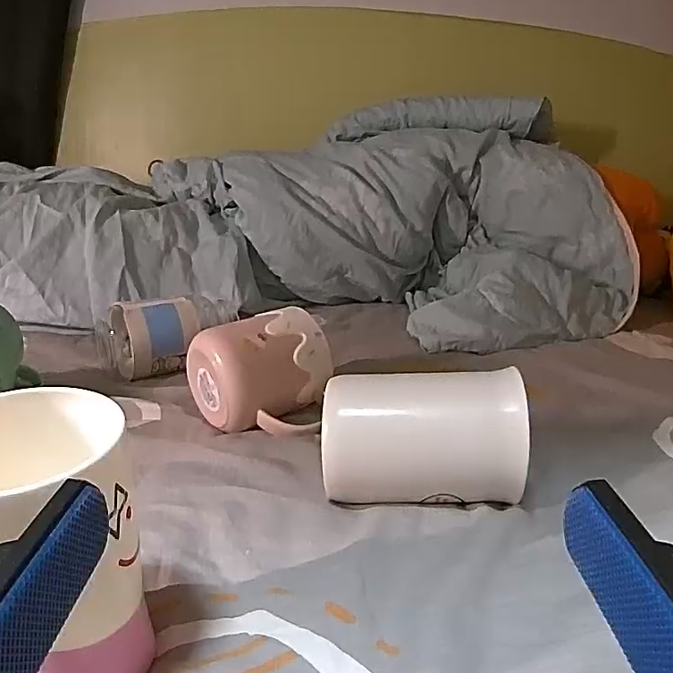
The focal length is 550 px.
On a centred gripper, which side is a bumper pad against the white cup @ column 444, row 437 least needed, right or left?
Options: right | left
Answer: left
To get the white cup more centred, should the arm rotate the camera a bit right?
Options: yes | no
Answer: yes
